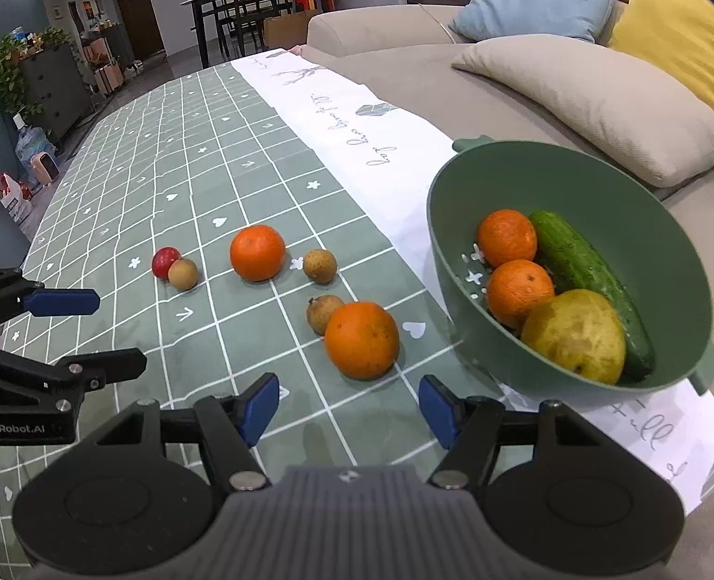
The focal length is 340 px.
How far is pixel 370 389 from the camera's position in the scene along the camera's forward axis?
19.9 centimetres

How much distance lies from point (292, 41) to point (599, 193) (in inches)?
99.24

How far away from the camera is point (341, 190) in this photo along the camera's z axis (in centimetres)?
32.0

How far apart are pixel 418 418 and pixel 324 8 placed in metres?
2.93

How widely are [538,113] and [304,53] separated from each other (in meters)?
0.65

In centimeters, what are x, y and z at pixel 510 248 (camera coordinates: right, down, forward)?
(10.3, -2.9, 21.6)

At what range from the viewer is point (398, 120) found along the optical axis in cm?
40.7

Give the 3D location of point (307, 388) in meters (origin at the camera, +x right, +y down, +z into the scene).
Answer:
(-0.030, 0.059, 0.202)

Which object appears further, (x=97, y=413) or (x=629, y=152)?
(x=629, y=152)

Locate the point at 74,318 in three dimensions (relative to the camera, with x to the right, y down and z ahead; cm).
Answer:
(-27.5, 2.6, 25.4)

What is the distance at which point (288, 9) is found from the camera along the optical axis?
2098mm

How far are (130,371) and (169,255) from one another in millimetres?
137

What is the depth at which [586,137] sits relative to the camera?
1.102ft

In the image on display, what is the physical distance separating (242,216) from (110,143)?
0.52 metres

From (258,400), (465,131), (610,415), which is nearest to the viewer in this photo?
(258,400)

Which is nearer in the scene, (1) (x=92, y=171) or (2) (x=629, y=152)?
(2) (x=629, y=152)

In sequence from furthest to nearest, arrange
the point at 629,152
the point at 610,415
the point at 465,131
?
1. the point at 465,131
2. the point at 629,152
3. the point at 610,415

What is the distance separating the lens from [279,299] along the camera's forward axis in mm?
245

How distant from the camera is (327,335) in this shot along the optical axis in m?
0.19

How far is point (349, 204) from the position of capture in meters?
0.31

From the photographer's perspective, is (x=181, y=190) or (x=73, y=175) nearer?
(x=181, y=190)

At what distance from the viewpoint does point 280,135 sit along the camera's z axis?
411 mm

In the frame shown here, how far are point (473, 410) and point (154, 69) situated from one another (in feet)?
16.84
